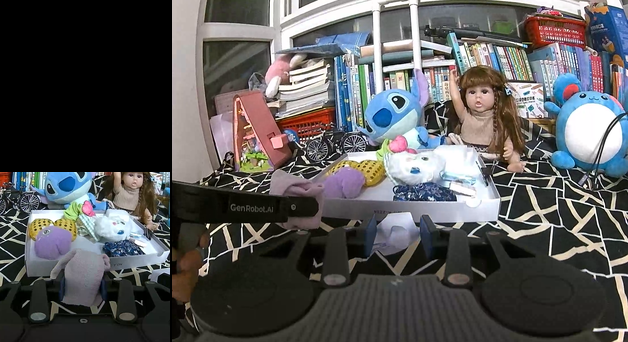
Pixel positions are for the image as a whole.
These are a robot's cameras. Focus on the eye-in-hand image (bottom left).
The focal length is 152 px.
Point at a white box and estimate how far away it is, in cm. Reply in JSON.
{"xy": [135, 263], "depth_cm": 28.4}
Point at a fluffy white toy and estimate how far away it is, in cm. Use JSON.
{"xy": [113, 228], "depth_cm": 30.3}
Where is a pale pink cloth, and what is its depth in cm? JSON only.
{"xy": [82, 272], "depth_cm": 11.7}
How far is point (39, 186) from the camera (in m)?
0.505
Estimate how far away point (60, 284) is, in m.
0.099
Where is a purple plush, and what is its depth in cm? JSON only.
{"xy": [52, 244], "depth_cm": 28.4}
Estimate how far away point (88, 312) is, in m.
0.197
